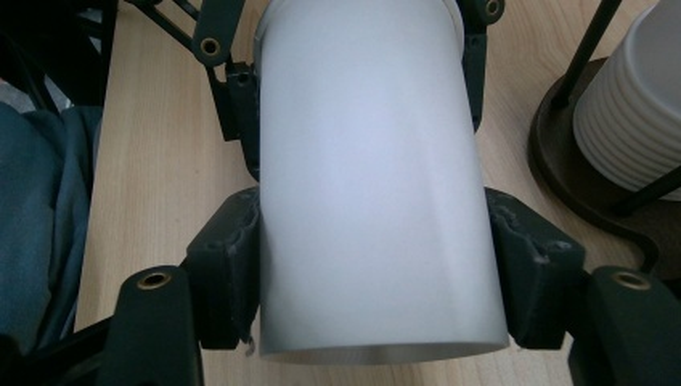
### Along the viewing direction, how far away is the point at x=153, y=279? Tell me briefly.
The distance between the lens and the point at x=153, y=279 is 0.06 m.

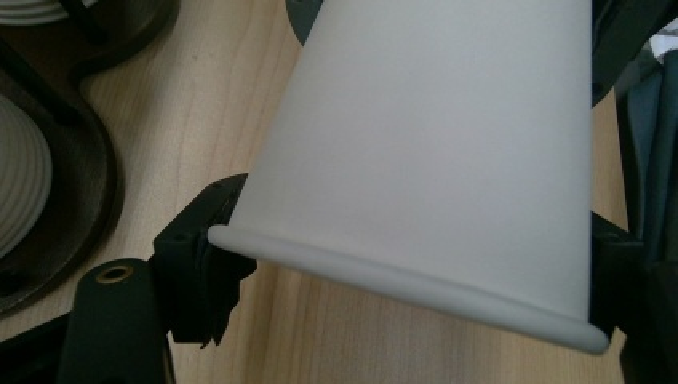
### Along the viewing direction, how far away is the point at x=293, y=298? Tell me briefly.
The distance between the lens and the point at x=293, y=298 is 0.15 m.

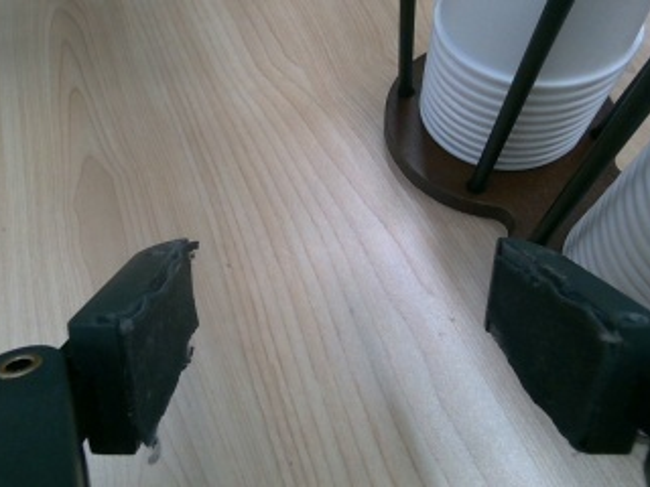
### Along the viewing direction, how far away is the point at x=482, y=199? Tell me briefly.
The distance between the lens and the point at x=482, y=199 is 0.20 m.

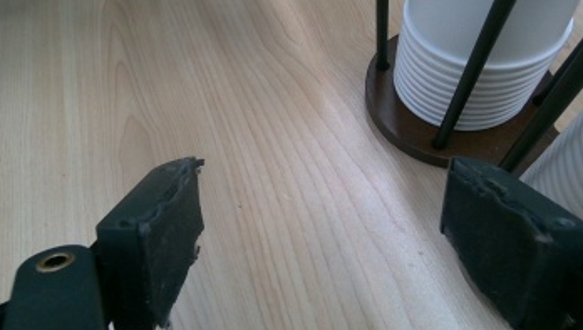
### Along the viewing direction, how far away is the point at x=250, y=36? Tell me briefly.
The distance between the lens and the point at x=250, y=36 is 0.28 m.

